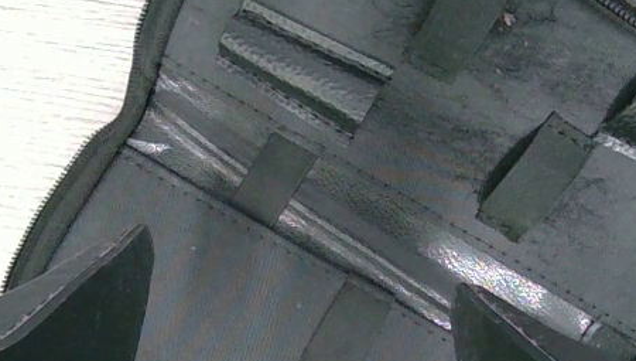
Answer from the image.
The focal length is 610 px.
(1) Which object has the greater depth, pixel [519, 261] or pixel [598, 50]?
Solution: Pixel [519, 261]
(2) Please give distance of pixel [513, 132] from pixel [454, 211]. Answer in mm.
Solution: 33 mm
(3) How much distance separates the camera from pixel [513, 132] in mm?
Solution: 198 mm
(4) Along the viewing direction, how far away is pixel [132, 275] in mm?
Solution: 144 mm
(5) Quick one: depth of pixel [590, 186] in mm?
Solution: 198 mm
(6) distance camera pixel [484, 112]
Answer in mm.
Solution: 198 mm
(7) Pixel [454, 211] — depth in mm?
Solution: 211 mm
